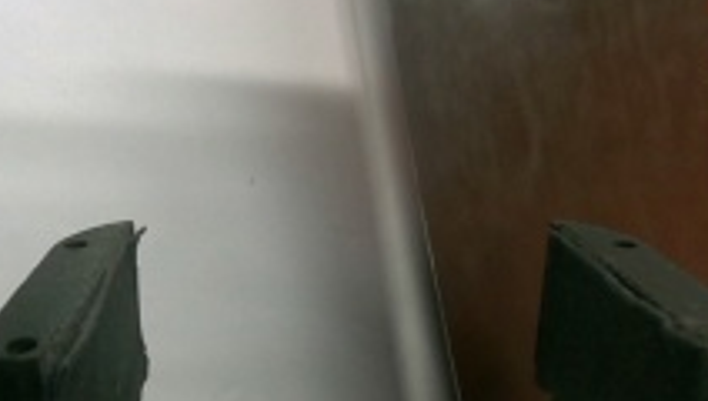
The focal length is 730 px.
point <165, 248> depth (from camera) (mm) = 153
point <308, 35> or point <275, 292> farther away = point <308, 35>
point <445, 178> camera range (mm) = 122
